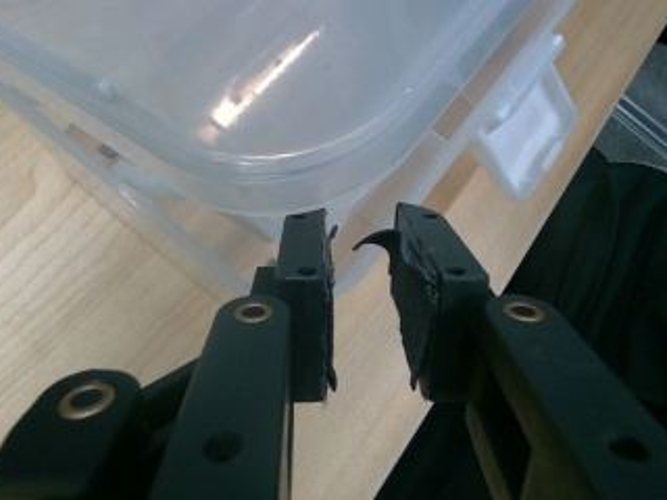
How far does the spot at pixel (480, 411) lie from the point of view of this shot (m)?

About 0.079 meters

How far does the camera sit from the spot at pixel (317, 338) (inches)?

About 3.2 inches

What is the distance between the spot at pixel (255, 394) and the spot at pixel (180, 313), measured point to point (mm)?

About 196 millimeters

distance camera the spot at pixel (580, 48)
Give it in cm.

About 35.7 centimeters

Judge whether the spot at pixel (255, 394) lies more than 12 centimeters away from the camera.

No

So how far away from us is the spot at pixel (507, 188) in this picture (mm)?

About 222 millimeters

